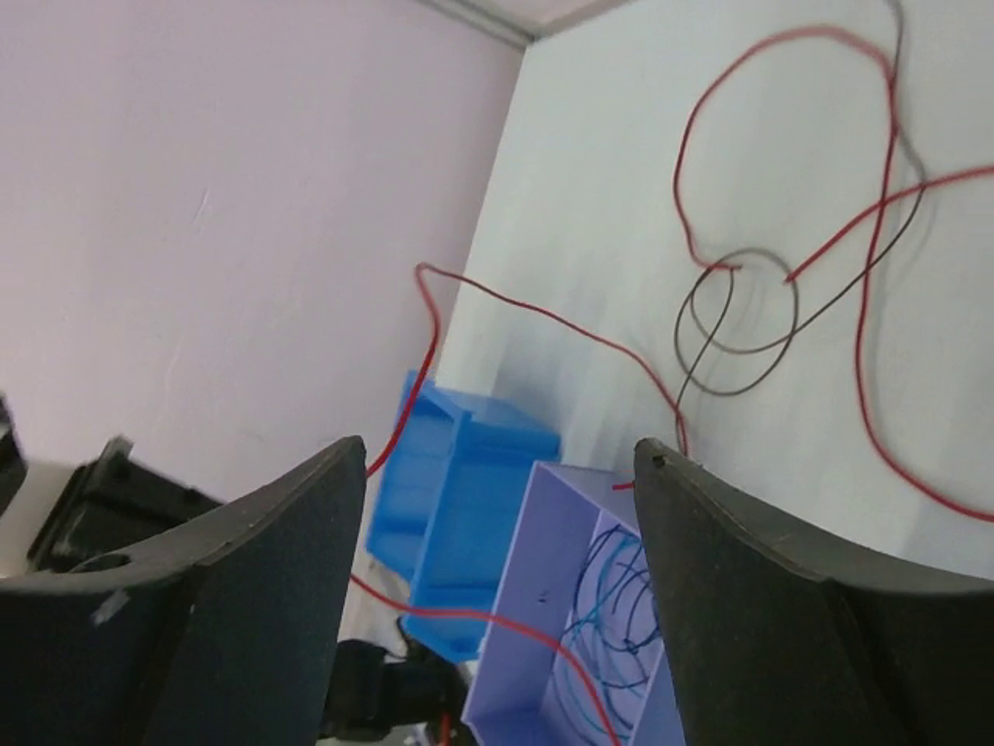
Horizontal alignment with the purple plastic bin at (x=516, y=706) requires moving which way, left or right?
right
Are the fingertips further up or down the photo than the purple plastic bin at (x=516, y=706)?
up
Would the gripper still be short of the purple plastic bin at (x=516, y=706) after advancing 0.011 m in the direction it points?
yes
